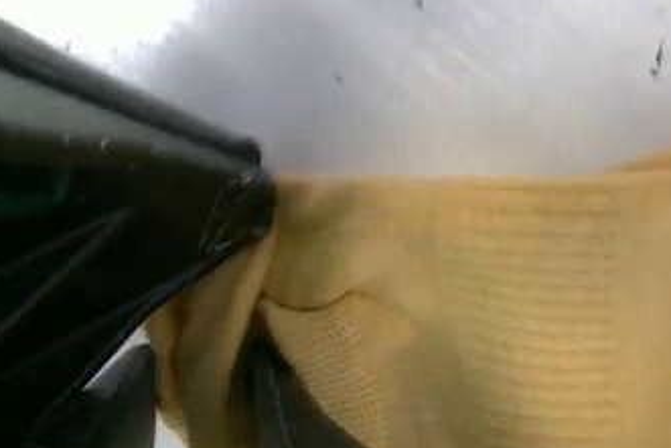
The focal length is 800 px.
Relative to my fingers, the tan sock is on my right.
